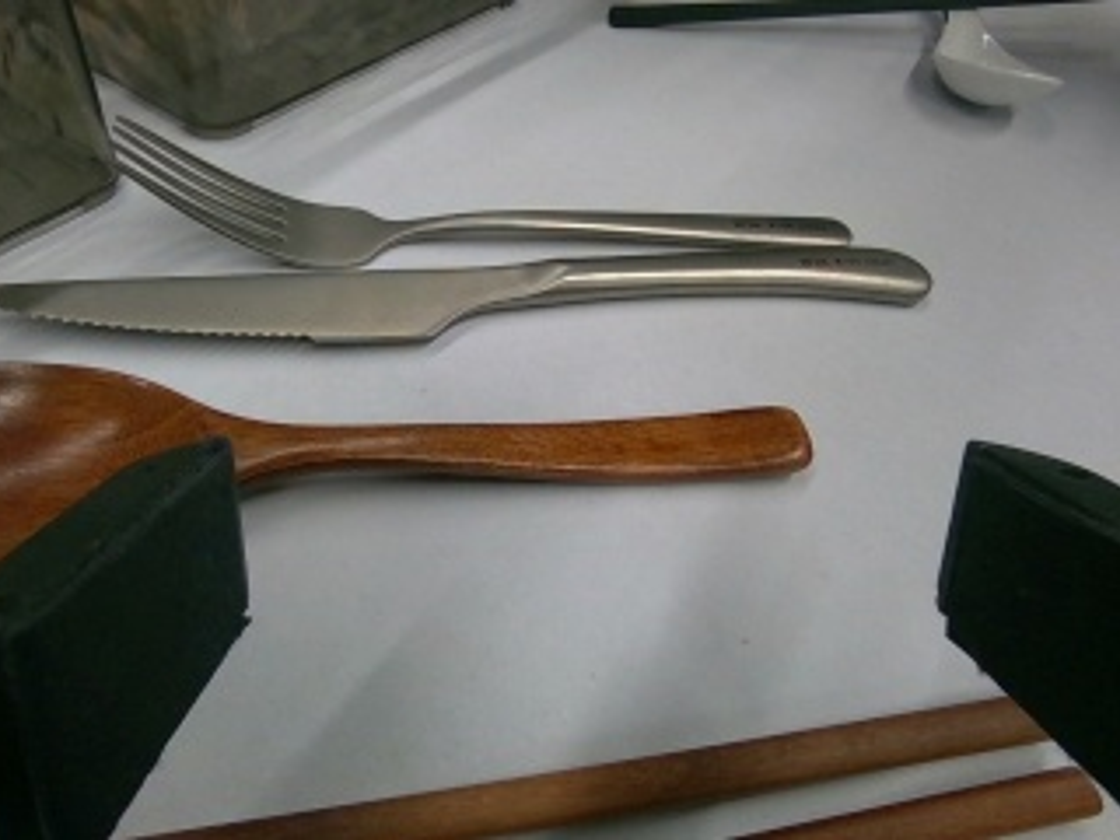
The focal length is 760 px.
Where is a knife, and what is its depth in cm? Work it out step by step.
Position in the image: (330, 306)
Edges: (55, 319), (929, 280)
Apparent size = √((929 − 55)² + (319 − 280)²) = 875 px
Real size ≈ 21.0 cm
Depth = focal length × real size ÷ apparent size = 760 × 21.0 ÷ 875 = 18.2 cm
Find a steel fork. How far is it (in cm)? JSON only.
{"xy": [309, 236], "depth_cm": 18.3}
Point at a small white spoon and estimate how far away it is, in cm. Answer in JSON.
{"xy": [981, 71], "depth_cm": 27.1}
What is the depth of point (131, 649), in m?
0.066
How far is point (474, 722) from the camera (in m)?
0.119
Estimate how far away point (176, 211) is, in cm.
18.6
